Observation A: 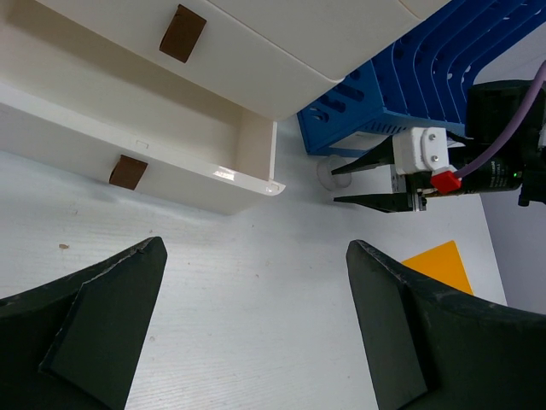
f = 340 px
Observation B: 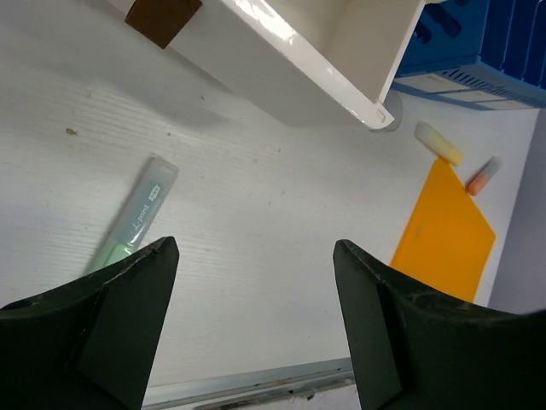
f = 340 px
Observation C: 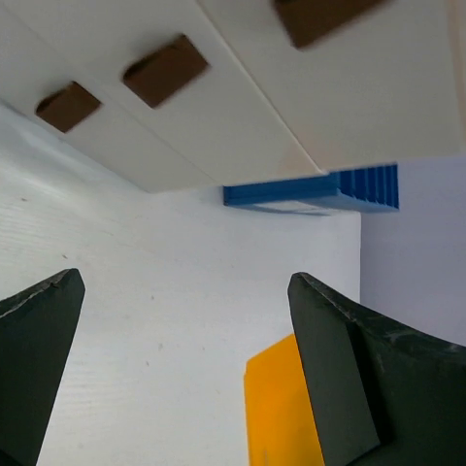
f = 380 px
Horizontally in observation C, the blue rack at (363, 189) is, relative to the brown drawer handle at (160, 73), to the right.
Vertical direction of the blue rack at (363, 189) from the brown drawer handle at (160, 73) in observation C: down
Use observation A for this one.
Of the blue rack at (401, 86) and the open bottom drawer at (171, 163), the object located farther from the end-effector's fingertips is the blue rack.
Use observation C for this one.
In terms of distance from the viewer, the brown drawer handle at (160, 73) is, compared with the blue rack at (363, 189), closer.
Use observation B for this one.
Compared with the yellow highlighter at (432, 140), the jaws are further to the left in the image.
